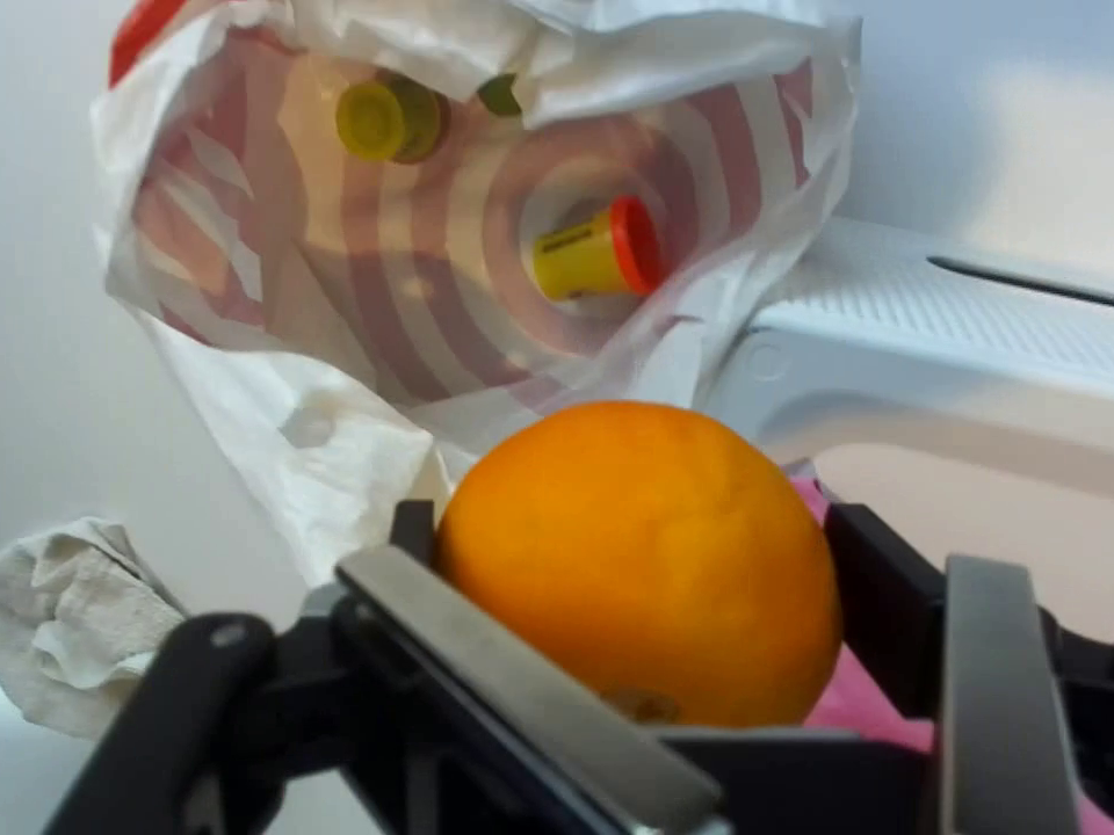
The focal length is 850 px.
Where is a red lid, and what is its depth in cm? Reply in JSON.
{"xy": [637, 246], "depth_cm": 44.2}
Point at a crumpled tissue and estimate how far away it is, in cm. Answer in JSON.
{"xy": [76, 627], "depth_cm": 68.6}
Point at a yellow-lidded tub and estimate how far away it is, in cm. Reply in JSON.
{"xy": [390, 121], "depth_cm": 42.9}
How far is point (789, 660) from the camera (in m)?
0.13
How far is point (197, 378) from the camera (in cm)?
33.4
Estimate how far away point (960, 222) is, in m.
0.42
